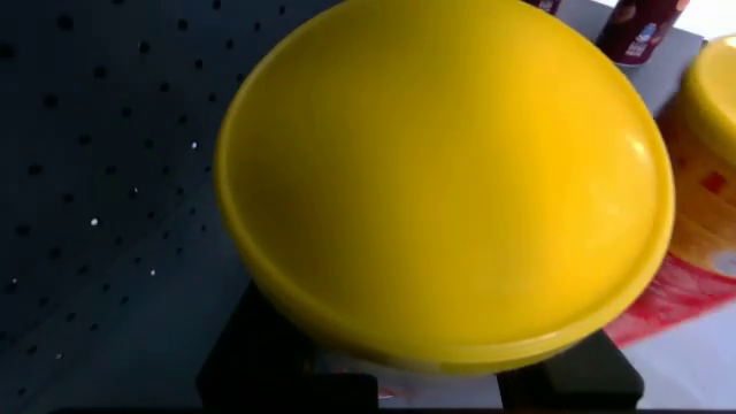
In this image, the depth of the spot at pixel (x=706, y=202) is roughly 118 mm.
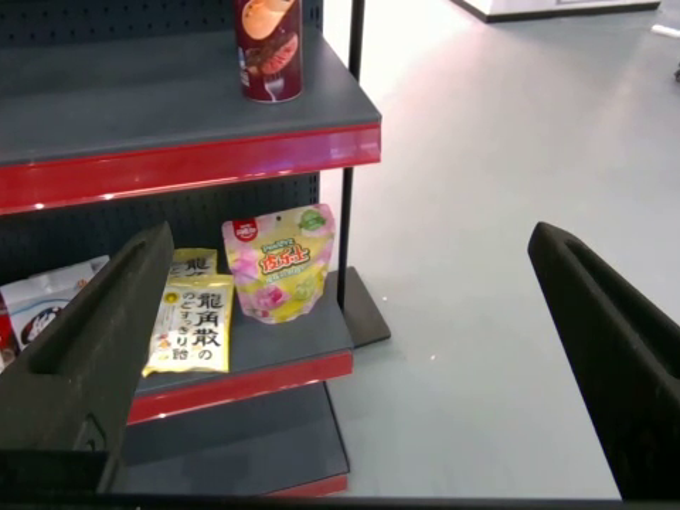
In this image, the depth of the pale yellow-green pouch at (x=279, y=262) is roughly 749 mm.
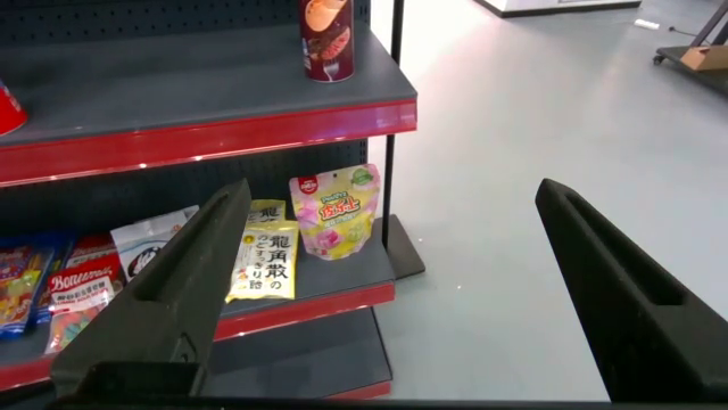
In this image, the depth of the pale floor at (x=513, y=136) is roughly 2181 mm.
